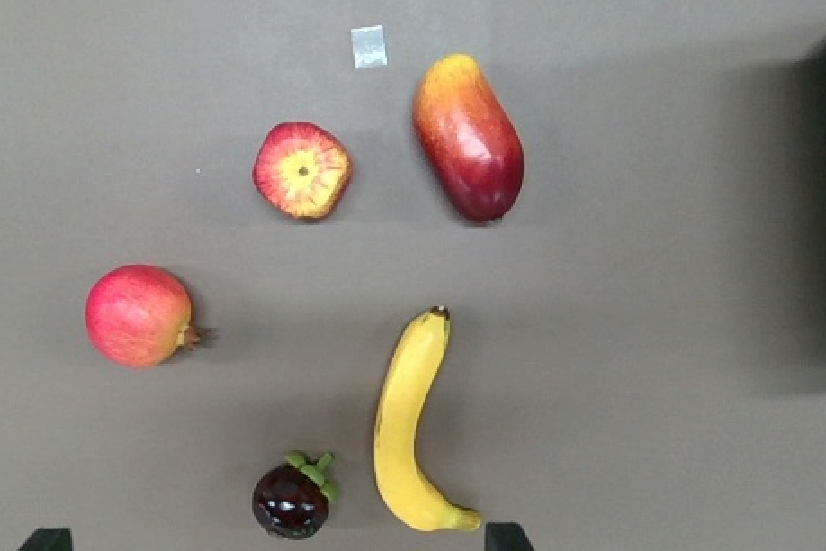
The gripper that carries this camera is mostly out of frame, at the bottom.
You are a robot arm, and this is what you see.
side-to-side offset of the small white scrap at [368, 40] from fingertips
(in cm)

It's 4.0 cm to the right.

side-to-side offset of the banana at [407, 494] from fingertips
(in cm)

It's 7.2 cm to the right.

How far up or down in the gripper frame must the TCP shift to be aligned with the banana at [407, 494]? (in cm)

It's 14.0 cm down.

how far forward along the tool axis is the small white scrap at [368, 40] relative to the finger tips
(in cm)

38.0 cm more.

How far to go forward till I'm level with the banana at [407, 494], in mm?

Close to 370 mm.

